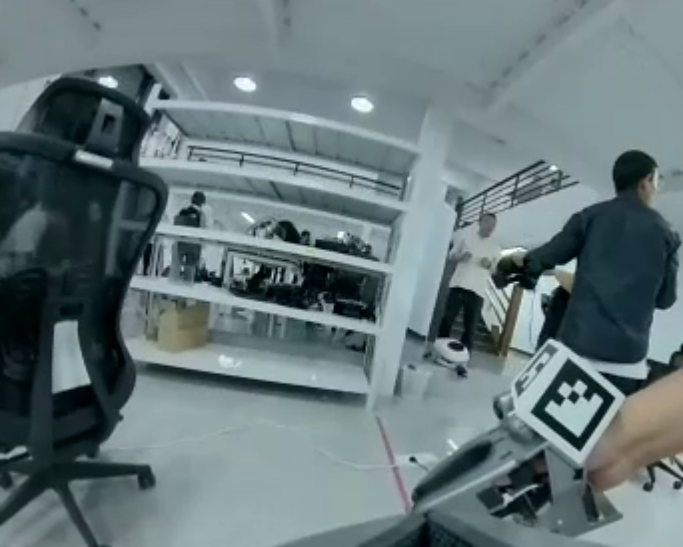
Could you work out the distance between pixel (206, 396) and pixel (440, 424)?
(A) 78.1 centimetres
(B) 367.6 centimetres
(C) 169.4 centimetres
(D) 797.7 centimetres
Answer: C
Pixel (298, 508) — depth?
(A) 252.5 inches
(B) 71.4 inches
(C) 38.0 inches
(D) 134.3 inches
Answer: C
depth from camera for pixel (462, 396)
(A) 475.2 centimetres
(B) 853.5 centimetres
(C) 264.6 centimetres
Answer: C
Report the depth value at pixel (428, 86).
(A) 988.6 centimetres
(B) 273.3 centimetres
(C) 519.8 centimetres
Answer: B
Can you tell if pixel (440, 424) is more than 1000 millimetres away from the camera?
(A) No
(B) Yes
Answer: B
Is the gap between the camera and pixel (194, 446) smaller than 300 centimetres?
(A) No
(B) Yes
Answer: B
